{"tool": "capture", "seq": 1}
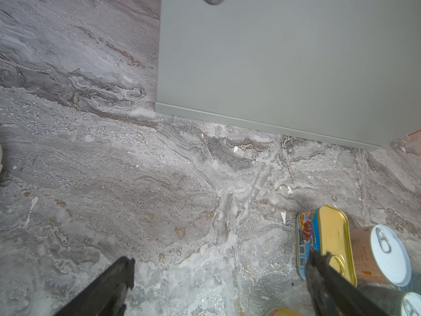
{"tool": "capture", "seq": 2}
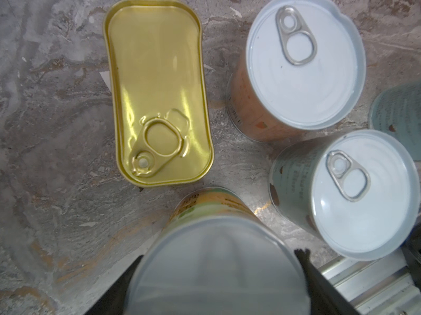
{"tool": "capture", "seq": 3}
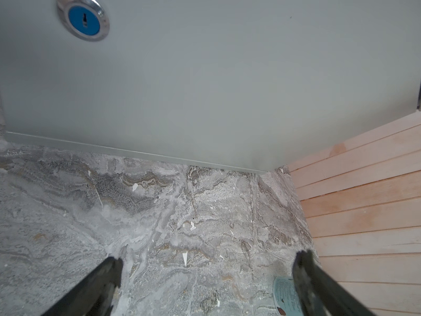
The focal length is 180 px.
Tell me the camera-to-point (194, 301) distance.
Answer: 26.3 cm
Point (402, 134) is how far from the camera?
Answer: 57.2 cm
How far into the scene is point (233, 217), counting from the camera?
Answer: 38.7 cm
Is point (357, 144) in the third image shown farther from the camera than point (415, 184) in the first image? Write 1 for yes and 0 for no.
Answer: 1
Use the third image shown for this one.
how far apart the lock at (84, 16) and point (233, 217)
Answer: 36.8 cm
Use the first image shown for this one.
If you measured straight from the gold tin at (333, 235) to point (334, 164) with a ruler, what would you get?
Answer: 18.7 cm
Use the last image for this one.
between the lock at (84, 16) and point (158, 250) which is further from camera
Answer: Point (158, 250)
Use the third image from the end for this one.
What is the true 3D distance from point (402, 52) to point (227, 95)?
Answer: 21.7 cm
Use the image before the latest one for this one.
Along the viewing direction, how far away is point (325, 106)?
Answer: 10.2 cm
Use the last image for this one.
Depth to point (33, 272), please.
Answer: 16.4 cm
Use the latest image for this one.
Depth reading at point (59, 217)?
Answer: 19.3 cm
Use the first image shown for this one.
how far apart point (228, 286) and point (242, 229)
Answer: 6.9 cm
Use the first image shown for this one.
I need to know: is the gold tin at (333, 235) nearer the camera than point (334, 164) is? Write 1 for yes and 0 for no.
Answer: 1
